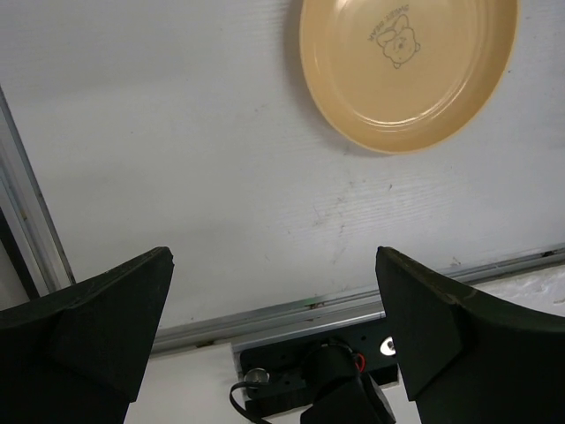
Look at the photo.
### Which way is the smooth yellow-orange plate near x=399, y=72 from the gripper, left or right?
right

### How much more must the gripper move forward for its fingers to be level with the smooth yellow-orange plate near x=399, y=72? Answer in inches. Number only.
8.7

